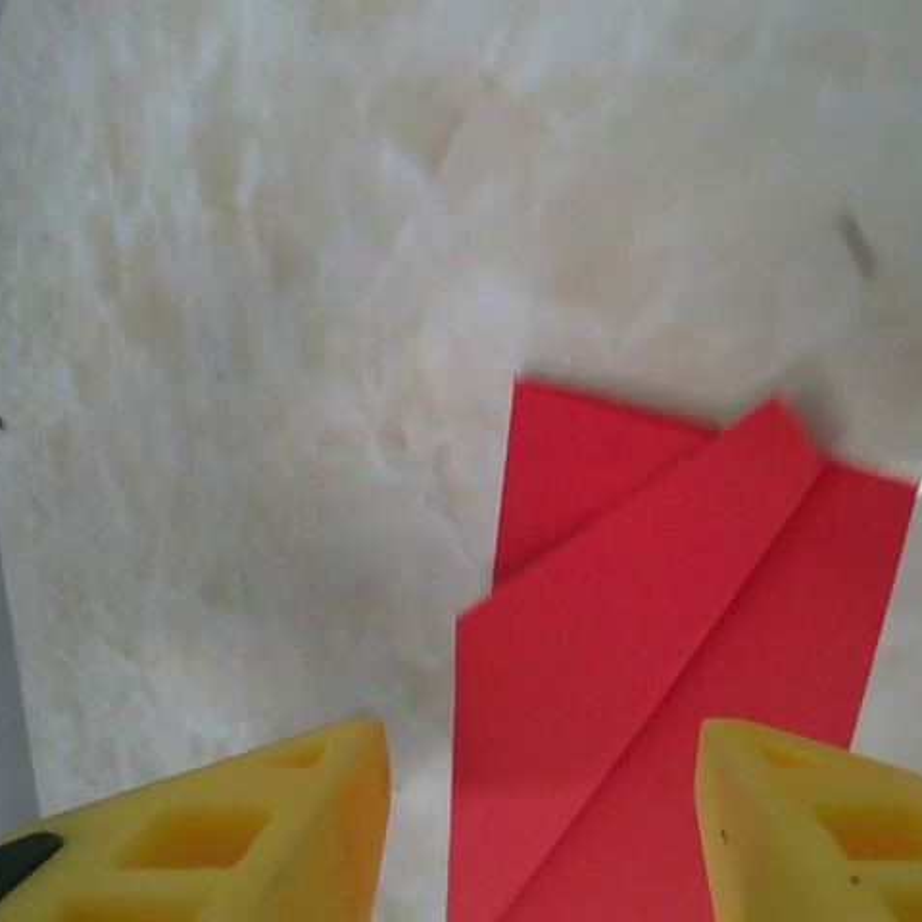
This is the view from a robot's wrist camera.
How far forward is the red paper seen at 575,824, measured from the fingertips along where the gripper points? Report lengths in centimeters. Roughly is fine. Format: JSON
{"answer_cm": 6}

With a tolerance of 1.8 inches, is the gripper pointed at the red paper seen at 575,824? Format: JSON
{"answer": false}

